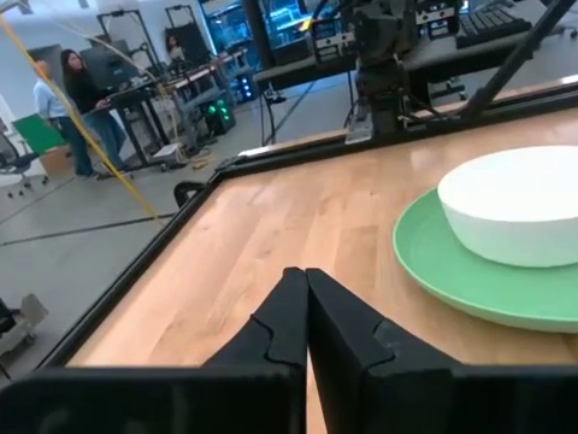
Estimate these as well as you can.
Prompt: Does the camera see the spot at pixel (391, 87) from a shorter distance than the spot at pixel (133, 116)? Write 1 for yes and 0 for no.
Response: 1

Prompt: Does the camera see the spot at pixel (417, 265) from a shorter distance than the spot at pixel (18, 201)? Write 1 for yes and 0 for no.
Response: 1

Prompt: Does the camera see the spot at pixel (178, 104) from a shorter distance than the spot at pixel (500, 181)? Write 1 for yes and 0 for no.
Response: 0

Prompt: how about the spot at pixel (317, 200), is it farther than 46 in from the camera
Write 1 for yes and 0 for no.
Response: 0

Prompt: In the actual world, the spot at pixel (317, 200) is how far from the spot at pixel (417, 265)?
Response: 10.8 in

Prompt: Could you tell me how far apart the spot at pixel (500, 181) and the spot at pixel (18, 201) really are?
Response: 239.5 in

